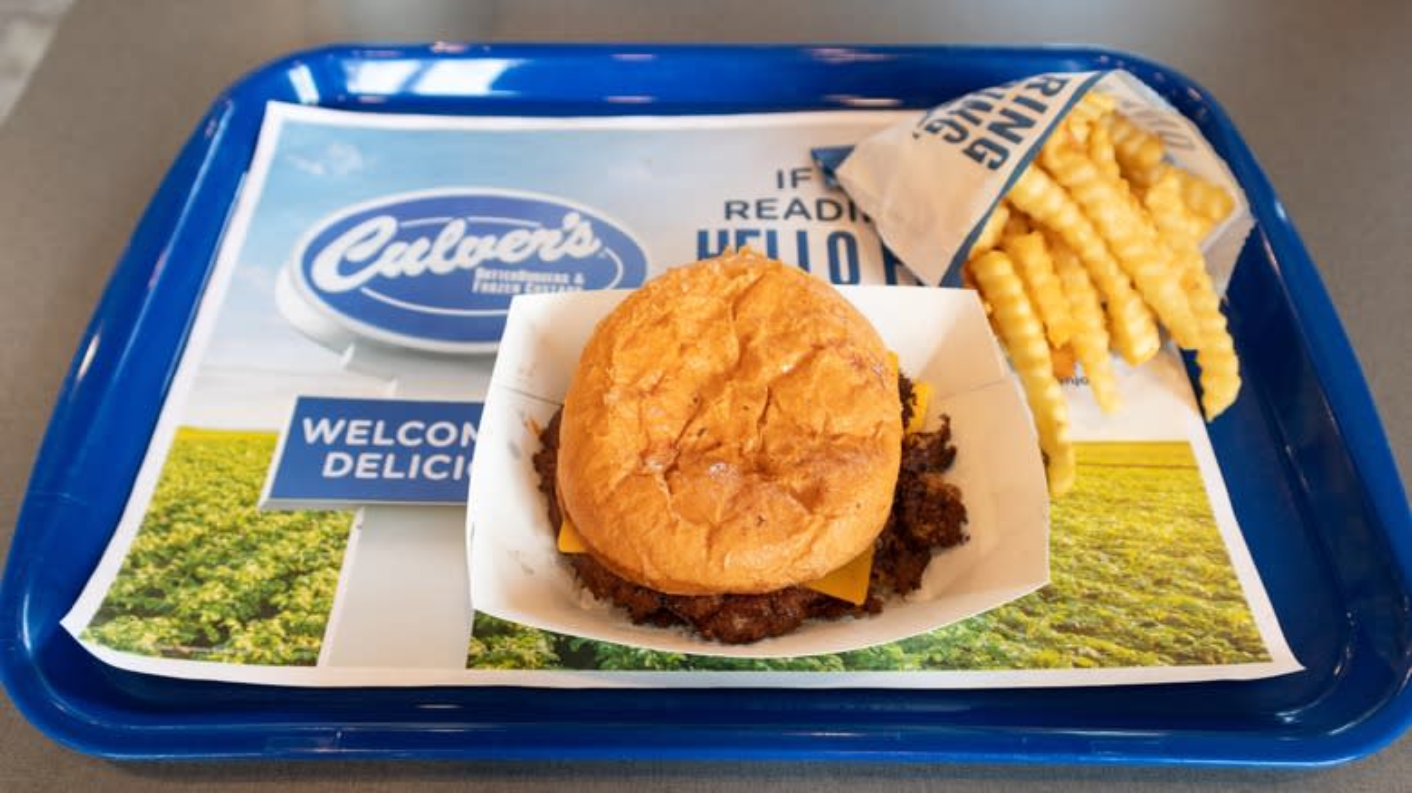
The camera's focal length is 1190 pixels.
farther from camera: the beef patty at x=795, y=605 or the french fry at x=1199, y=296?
the french fry

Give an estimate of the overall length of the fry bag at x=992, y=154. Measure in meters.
0.140m

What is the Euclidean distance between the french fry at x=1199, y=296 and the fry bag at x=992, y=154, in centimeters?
8.3cm

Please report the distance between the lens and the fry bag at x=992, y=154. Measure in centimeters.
41.0cm

